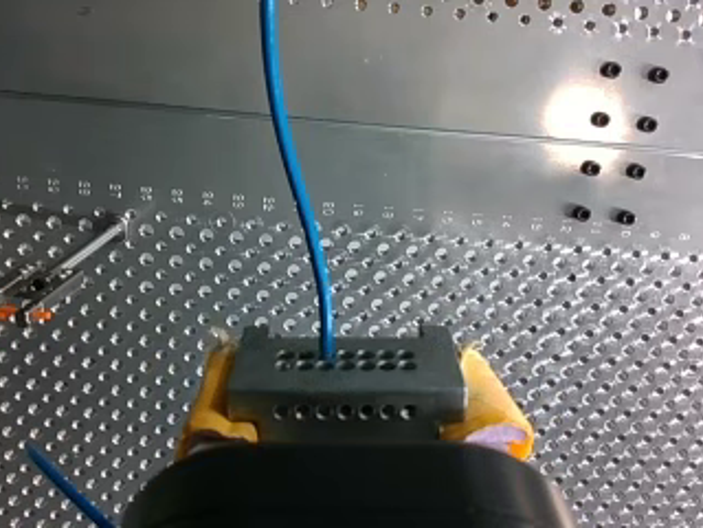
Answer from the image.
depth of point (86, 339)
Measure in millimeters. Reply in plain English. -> The depth is 461 millimetres.
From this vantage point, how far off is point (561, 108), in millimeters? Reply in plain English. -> Roughly 426 millimetres.
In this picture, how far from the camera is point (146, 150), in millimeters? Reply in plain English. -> It's 425 millimetres away.
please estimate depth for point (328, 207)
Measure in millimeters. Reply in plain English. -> It's roughly 439 millimetres from the lens.
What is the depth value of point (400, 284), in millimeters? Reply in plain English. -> Estimated at 456 millimetres.
